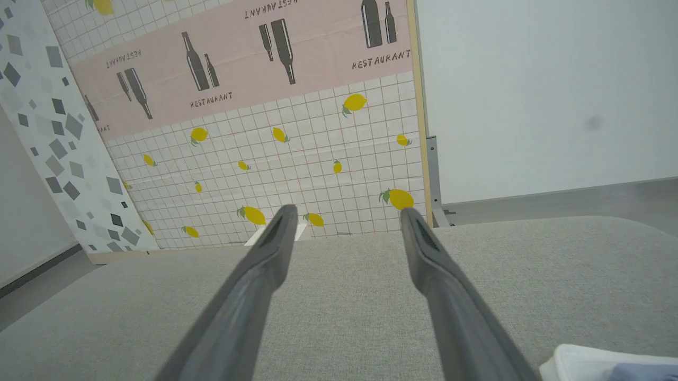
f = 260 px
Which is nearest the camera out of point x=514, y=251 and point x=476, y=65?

point x=514, y=251

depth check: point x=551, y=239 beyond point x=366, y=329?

yes

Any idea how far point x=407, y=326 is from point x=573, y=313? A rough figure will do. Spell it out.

six inches

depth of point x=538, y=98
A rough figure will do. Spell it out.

thirty-five inches

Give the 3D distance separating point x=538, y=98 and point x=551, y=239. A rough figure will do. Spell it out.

thirty-one inches

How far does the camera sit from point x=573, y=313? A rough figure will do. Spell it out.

nine inches

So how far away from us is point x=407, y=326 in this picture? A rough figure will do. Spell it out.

ten inches

